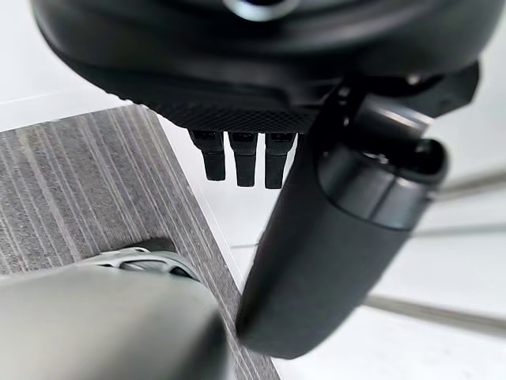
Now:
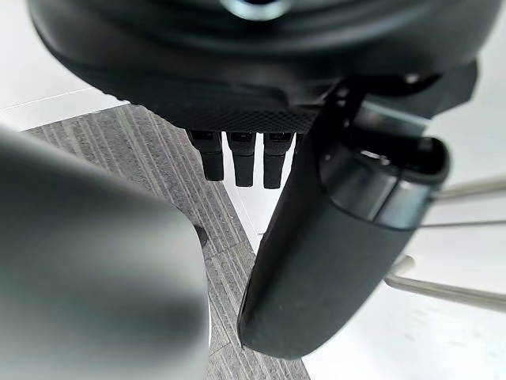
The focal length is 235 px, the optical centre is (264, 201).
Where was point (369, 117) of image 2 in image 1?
moved
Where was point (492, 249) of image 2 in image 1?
[456, 263]
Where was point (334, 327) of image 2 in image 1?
on the gripper
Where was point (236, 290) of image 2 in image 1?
hidden
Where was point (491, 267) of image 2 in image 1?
[456, 282]
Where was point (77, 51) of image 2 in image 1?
on the gripper
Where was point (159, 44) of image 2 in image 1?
on the gripper
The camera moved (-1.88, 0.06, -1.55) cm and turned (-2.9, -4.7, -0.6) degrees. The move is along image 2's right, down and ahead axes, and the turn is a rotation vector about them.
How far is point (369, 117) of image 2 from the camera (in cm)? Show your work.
Match in image 1: it moved, so can't triangulate
Estimated depth ≈ 4.2 cm
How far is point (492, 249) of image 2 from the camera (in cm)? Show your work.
Match in image 1: (456, 263)
Lens distortion: small
Corrected for the turn = (456, 263) rotated by (2.9, 4.7, 0.6) degrees = (487, 257)
Disparity in y = 257 − 249 = 8 px, too small to triangulate
Estimated depth ≈ 14.0 cm
